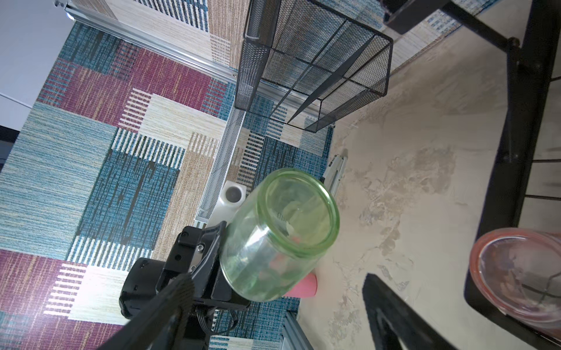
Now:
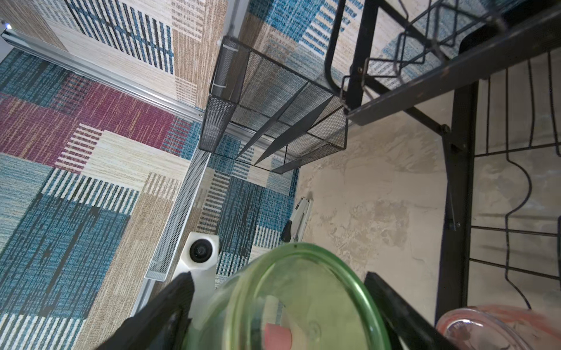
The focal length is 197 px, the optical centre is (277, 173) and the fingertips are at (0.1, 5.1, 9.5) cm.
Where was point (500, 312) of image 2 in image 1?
[558, 236]
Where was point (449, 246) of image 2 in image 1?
[500, 180]
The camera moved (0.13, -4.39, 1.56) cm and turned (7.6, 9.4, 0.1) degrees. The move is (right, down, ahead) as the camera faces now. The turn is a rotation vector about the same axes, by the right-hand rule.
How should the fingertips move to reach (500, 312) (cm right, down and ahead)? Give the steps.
In image 1: (558, 236)
Lens distortion: small, but non-square pixels can throw off triangulation
Depth by eye ~ 16.7 cm
Right of the camera ~ 19.0 cm
Down from the camera ~ 11.1 cm
Offset = (right, down, depth) - fingertips = (19.0, 11.1, 16.7) - (0.1, 5.1, 9.5) = (18.9, 6.0, 7.2) cm
Would the fingertips close on that exact spot? no
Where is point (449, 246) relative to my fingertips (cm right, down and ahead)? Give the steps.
In image 1: (500, 180)
Lens distortion: small, but non-square pixels can throw off triangulation
Depth by eye ~ 23.6 cm
Right of the camera ~ 20.7 cm
Down from the camera ~ 8.1 cm
Offset = (right, down, depth) - fingertips = (20.7, 8.1, 23.6) - (0.1, 5.1, 9.5) = (20.6, 3.0, 14.1) cm
Would the fingertips close on that exact spot? no
